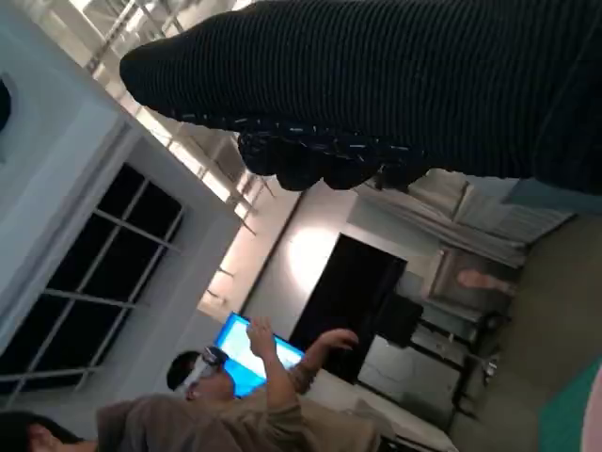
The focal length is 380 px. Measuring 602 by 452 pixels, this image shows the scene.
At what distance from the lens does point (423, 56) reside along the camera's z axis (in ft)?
0.21

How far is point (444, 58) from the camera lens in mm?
63

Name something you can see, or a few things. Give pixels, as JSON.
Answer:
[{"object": "person", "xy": [245, 406]}]

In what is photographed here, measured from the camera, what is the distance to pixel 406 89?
0.07m

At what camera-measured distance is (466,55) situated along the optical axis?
0.203 feet
